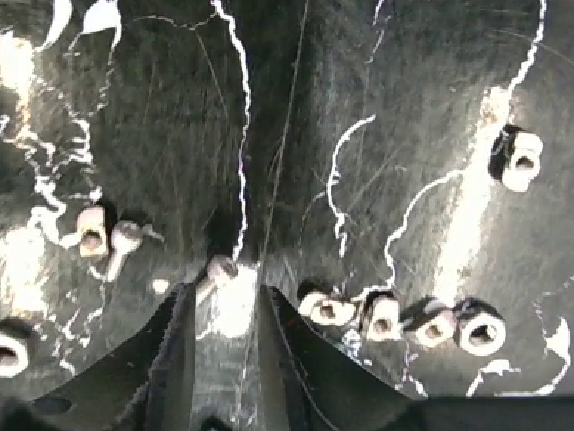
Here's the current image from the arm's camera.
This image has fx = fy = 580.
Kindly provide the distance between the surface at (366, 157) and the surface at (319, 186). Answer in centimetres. Around 1.5 cm.
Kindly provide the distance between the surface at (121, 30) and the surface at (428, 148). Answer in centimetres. Around 8.4 cm.
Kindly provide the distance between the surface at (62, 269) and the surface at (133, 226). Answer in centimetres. Around 2.6 cm.
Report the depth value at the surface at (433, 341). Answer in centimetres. Around 17.4 cm.
